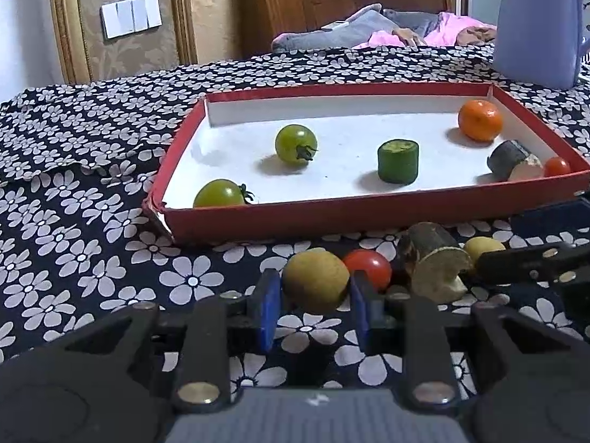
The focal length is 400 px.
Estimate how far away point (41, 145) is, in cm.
40.8
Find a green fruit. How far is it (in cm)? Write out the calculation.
Position in the image: (295, 139)
Opposite edges: (275, 144), (317, 144)
Apparent span = 317 - 275 = 42 px
True span: about 3.4 cm
Distance = focal length * true span / apparent span = 400 * 3.4 / 42 = 32.4 cm
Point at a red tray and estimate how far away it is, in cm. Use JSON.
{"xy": [226, 134], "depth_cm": 38.4}
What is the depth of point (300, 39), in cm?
121.3
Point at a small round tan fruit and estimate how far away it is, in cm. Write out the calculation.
Position in the image: (316, 275)
Opposite edges: (300, 308), (330, 252)
Apparent span = sqrt((330 - 300)^2 + (308 - 252)^2) = 64 px
True span: about 2.4 cm
Distance = focal length * true span / apparent span = 400 * 2.4 / 64 = 15.0 cm
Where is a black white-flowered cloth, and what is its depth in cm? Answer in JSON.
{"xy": [26, 237], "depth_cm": 25.2}
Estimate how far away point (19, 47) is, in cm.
74.3
